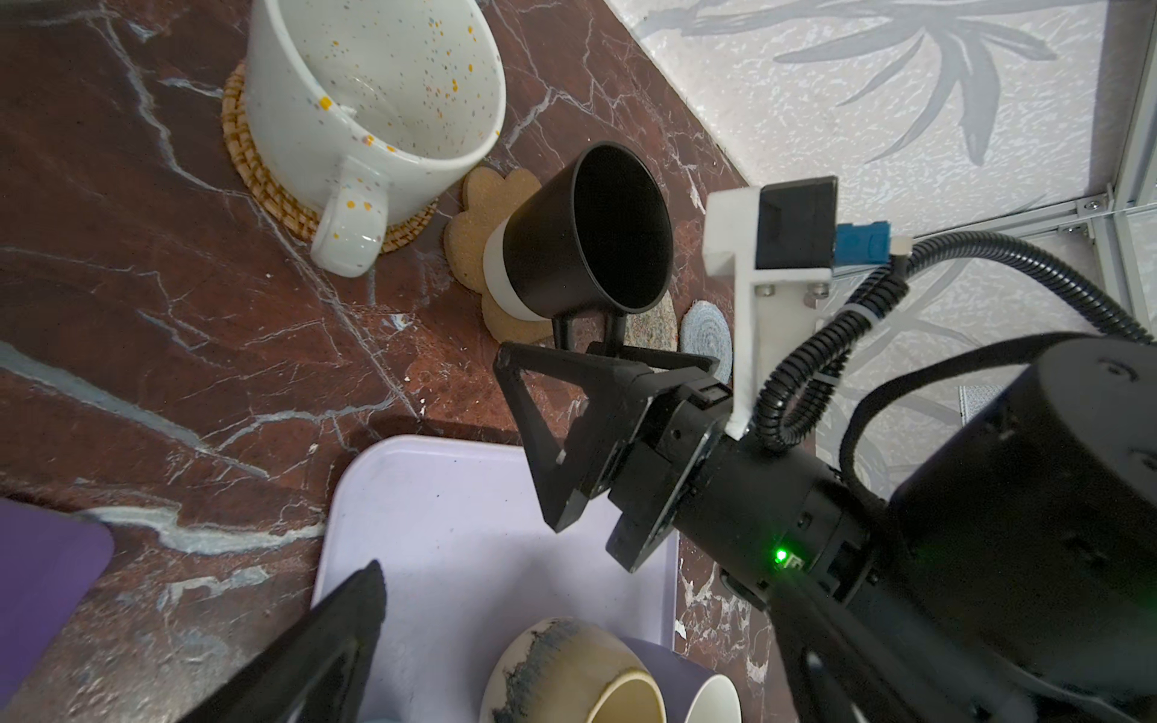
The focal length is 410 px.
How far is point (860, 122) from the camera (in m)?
0.545
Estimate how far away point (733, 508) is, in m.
0.153
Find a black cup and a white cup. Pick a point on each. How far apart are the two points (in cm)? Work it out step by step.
Black cup: at (572, 267), depth ≈ 21.0 cm
White cup: at (375, 84), depth ≈ 22.6 cm
Gap in the image plane ≈ 14.8 cm
Depth gap = 22.6 - 21.0 = 1.6 cm
Straight-line distance = √(gap in the image plane² + depth gap²) = √(14.8² + 1.6²) = 14.9 cm
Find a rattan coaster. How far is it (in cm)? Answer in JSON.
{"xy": [299, 219], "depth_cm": 20.9}
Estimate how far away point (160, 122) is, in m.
0.181
